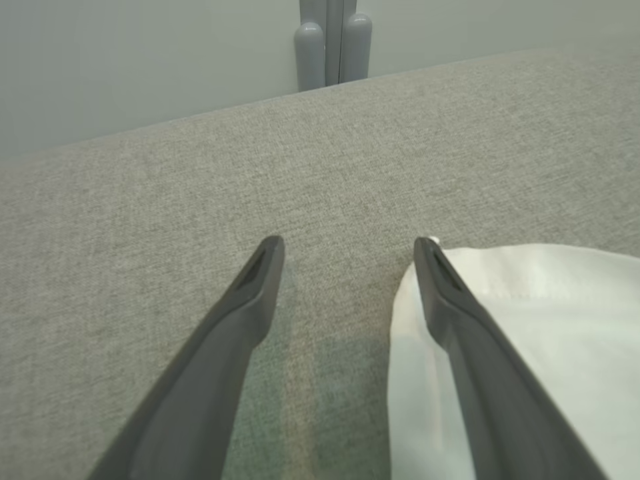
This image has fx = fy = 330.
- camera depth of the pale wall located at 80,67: 37.9 cm
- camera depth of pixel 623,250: 12.5 cm
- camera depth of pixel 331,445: 9.9 cm
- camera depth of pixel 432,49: 48.2 cm
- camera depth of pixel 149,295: 12.2 cm
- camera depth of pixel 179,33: 37.7 cm
